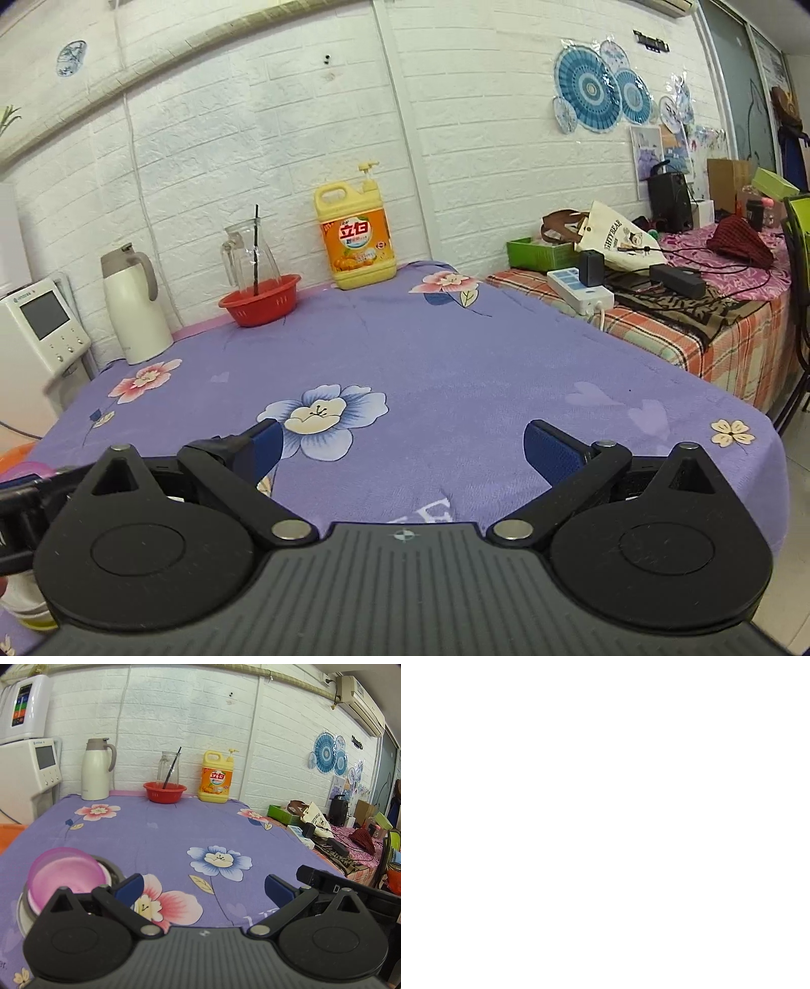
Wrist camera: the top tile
How far does the cluttered side table seen at [659, 293] lie from the point of view of this shot? A rough figure will do. Reply in plain English.
Answer: The cluttered side table seen at [659, 293] has a depth from the camera of 24 inches.
How far does the spot at pixel [418, 118] lie from the point of view of this shot? A rough figure will do. Reply in plain English.
Answer: The spot at pixel [418, 118] has a depth from the camera of 32 inches.
How far does the spot at pixel [136, 393] lie from the point of view of this shot? A rough figure will do. Reply in plain English.
Answer: The spot at pixel [136, 393] has a depth from the camera of 19 inches.
How far does the spot at pixel [258, 463] lie from the point of view of this shot? A rough figure will do. Reply in plain English.
Answer: The spot at pixel [258, 463] has a depth from the camera of 4 inches.
How far does the spot at pixel [276, 200] lie from the point of view of this shot? A rough figure will do. Reply in plain English.
Answer: The spot at pixel [276, 200] has a depth from the camera of 31 inches.
How far does the spot at pixel [274, 320] lie from the point of view of this shot? A rough figure will do. Reply in plain English.
Answer: The spot at pixel [274, 320] has a depth from the camera of 27 inches.
